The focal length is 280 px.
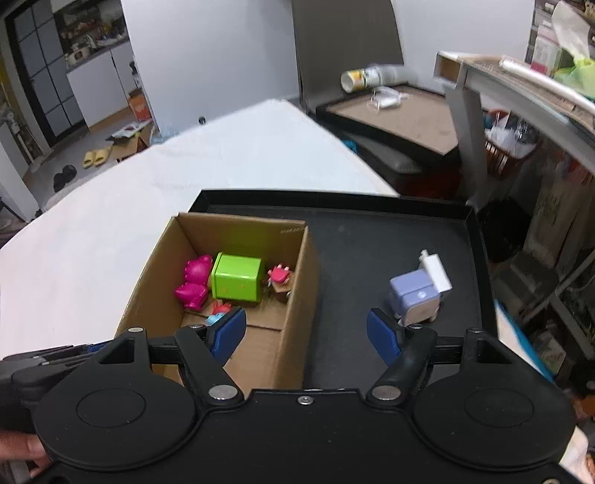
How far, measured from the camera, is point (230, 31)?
1.155m

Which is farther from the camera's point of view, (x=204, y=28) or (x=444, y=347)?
(x=204, y=28)

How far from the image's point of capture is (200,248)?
0.319 metres

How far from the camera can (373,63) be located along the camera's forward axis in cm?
76.6

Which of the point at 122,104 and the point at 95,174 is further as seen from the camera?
the point at 122,104

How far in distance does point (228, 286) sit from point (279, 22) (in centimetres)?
164.5

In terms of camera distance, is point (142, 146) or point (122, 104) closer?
point (142, 146)

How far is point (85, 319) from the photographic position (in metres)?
0.325

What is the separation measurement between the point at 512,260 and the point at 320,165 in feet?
1.957

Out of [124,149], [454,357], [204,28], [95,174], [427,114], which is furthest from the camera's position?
[95,174]

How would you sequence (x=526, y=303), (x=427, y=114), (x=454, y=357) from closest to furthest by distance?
(x=454, y=357)
(x=427, y=114)
(x=526, y=303)

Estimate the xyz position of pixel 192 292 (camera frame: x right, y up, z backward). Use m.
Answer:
(-0.128, -0.051, -0.293)

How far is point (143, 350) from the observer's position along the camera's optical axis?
72mm

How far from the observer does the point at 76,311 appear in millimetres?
333

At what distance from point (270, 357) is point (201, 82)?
1.586 meters

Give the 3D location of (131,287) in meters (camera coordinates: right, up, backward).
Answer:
(-0.263, -0.061, -0.357)

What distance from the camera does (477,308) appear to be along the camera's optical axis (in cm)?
29.4

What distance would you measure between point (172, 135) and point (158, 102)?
0.773 ft

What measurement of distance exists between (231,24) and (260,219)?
1.516m

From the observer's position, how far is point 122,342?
0.244ft

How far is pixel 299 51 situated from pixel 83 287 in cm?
79.8

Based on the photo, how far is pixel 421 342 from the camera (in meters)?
0.082

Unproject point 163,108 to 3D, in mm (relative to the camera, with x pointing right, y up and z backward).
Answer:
(-826, 802, -1310)
